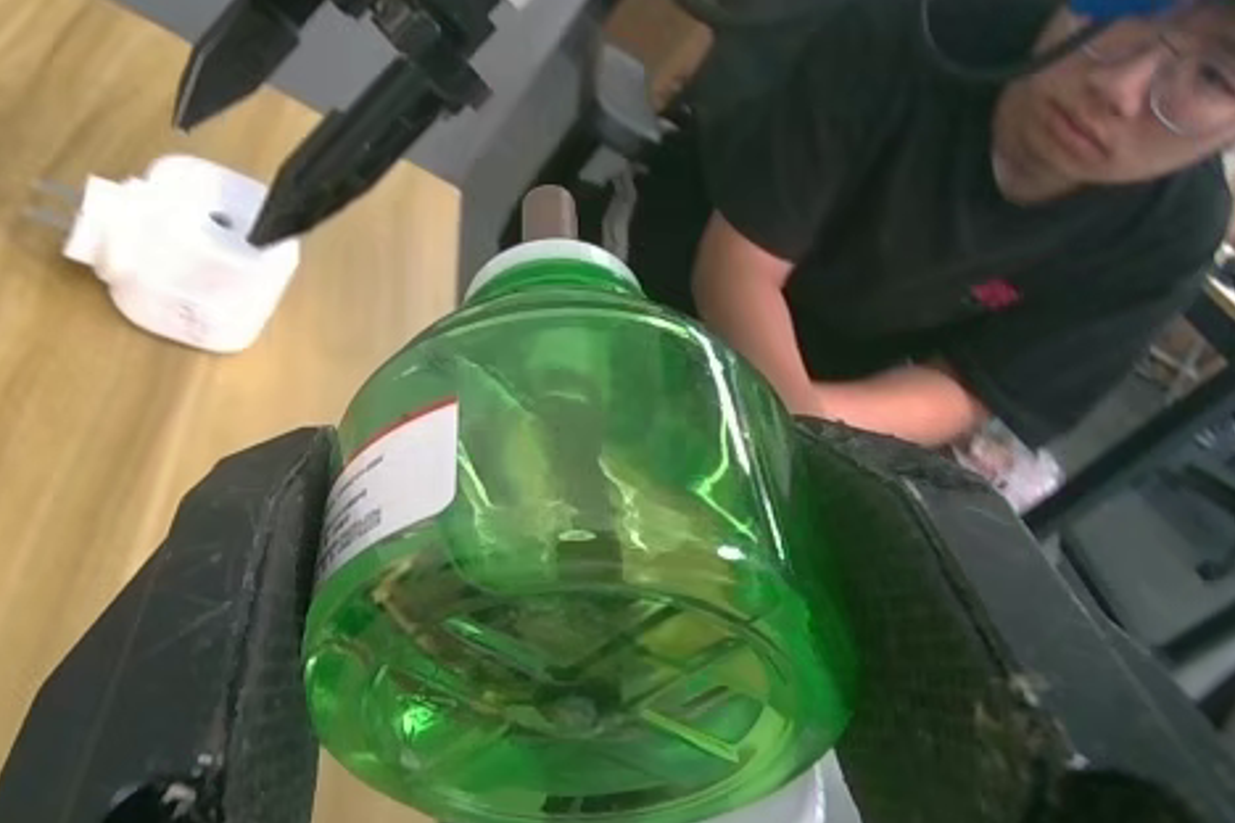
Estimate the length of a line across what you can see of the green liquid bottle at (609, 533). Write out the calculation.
Real size ≈ 3.8 cm
Edge pixels: (309, 613), (794, 484)
Size in the image = √((794 − 309)² + (613 − 484)²) = 502 px
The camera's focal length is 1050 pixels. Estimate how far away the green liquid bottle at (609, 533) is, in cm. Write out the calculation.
Distance from the camera = focal length × real size / size in the image = 1050 × 3.8 / 502 = 7.9 cm
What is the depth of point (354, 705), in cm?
8.1
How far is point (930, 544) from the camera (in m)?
0.068
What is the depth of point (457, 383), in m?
0.083
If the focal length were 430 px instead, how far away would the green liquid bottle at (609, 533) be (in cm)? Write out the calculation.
Distance from the camera = focal length × real size / size in the image = 430 × 3.8 / 502 = 3.3 cm
